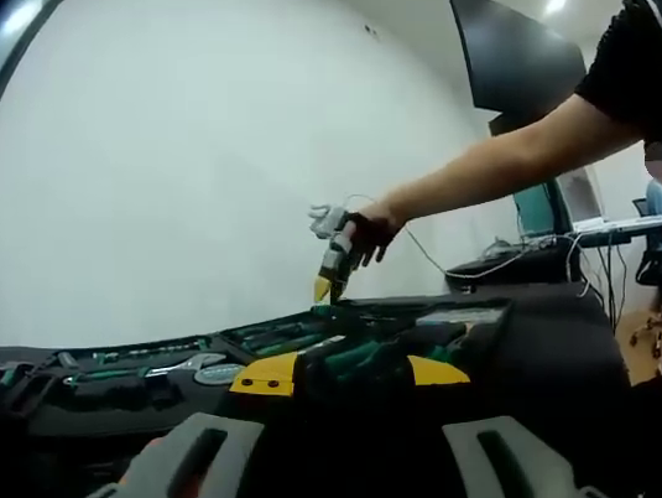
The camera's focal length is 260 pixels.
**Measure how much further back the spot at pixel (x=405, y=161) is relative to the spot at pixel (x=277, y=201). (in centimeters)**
42.7 cm

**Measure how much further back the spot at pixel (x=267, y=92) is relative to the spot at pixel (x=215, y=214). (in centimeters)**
12.2 cm

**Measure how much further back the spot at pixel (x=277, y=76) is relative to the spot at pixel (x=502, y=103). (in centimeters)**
33.7 cm

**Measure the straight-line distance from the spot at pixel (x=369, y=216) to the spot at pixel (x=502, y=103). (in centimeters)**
41.8 cm

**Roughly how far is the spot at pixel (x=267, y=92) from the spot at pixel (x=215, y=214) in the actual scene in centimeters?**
45.2 cm

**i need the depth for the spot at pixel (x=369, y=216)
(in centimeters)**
46.0 cm

